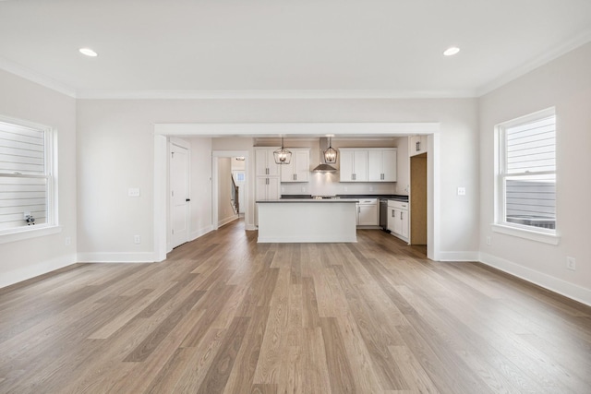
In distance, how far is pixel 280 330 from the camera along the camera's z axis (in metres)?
2.19

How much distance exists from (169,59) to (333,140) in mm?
5727

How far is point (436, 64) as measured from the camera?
3344 mm

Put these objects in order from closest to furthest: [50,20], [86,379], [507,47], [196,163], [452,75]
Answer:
[86,379] < [50,20] < [507,47] < [452,75] < [196,163]

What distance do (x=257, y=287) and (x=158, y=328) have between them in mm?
1147

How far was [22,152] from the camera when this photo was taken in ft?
11.8

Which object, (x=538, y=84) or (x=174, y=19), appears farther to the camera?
(x=538, y=84)

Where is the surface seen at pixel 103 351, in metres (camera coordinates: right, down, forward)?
(-1.33, 1.07, 1.92)

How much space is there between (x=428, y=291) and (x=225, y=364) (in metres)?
2.32

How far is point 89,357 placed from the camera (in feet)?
6.07

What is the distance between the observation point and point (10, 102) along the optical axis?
10.9 ft

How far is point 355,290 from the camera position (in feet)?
10.1

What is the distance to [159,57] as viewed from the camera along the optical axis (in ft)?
10.3

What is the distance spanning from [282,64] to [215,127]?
5.09 feet

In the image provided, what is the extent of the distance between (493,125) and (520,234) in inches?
62.7

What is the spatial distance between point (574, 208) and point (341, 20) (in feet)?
9.94

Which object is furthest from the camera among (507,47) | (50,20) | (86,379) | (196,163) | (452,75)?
(196,163)

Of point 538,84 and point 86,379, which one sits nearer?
point 86,379

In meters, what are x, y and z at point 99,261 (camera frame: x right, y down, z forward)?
(-3.08, 1.01, 4.34)

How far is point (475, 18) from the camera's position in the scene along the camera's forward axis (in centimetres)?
245

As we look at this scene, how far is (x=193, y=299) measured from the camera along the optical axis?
285cm

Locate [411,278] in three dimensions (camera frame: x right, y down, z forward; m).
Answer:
(1.47, 1.03, 3.52)

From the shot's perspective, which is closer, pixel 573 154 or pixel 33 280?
pixel 573 154
